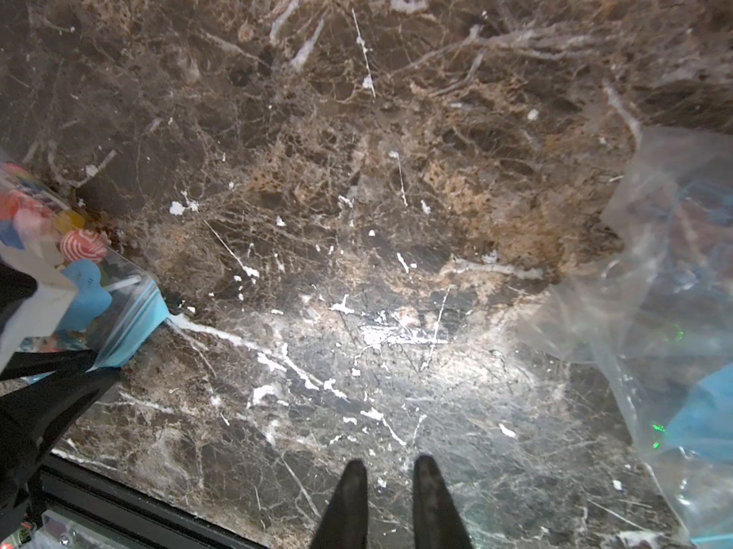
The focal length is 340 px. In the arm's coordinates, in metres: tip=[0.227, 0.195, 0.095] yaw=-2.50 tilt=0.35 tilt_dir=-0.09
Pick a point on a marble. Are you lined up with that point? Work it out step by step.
Marble: pixel (409, 198)
Going straight down, the gripper lands at: (434, 348)
Gap right in the image ≈ -0.013 m
Gap up in the image ≈ 0.071 m
Image right, in the arm's axes = (cos(yaw), sin(yaw)) = (cos(-2.50), sin(-2.50)) = (-0.801, -0.598)
Image up, in the arm's axes = (-sin(yaw), cos(yaw)) = (0.598, -0.801)
Move = gap right · image right + gap up · image up = -0.013 · (-0.801, -0.598) + 0.071 · (0.598, -0.801) = (0.053, -0.049) m
Goal = tip + move = (0.227, 0.195) + (0.053, -0.049) = (0.280, 0.146) m
Length of the move = √(0.053² + (-0.049)²) = 0.072 m
Lined up (within 0.02 m)? 0.072 ≥ 0.02, so no
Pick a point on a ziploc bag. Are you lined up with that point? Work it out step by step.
Ziploc bag: pixel (722, 322)
Going straight down, the gripper lands at: (434, 348)
Gap right in the image ≈ 0.120 m
Gap up in the image ≈ 0.025 m
Image right, in the arm's axes = (cos(yaw), sin(yaw)) = (cos(-2.50), sin(-2.50)) = (-0.801, -0.598)
Image up, in the arm's axes = (-sin(yaw), cos(yaw)) = (0.598, -0.801)
Move = gap right · image right + gap up · image up = 0.120 · (-0.801, -0.598) + 0.025 · (0.598, -0.801) = (-0.081, -0.092) m
Goal = tip + move = (0.227, 0.195) + (-0.081, -0.092) = (0.146, 0.103) m
Length of the move = √((-0.081)² + (-0.092)²) = 0.123 m
Lined up (within 0.02 m)? 0.123 ≥ 0.02, so no
